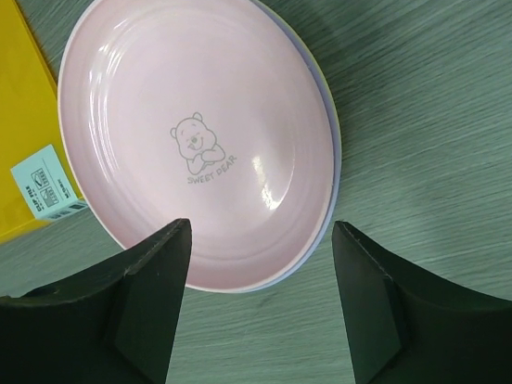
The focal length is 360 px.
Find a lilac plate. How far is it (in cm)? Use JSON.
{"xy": [328, 160], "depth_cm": 19.4}
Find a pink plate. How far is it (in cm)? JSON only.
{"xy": [192, 137], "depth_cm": 24.5}
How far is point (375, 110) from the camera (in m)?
0.213
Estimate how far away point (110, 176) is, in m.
0.277
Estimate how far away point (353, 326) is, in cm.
11.4
